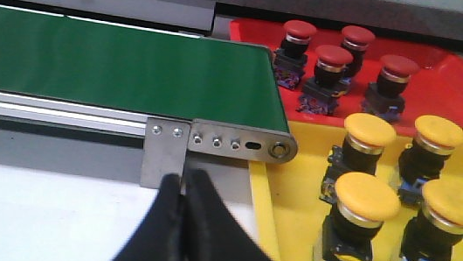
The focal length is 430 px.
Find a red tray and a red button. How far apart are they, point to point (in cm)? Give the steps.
Red tray: at (434, 89), depth: about 57.4 cm
Red button: at (335, 56), depth: about 43.5 cm
Gap across the image: about 18.2 cm
Depth gap = 57.4 - 43.5 = 13.9 cm
Distance = sqrt(gap across the image^2 + depth gap^2) = sqrt(18.2^2 + 13.9^2) = 22.9 cm
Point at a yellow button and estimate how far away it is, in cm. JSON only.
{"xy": [367, 196], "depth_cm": 26.5}
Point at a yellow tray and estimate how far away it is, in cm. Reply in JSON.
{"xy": [291, 212], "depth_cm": 34.9}
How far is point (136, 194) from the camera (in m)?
0.346
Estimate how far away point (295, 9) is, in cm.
59.4
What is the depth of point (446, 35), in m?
0.594
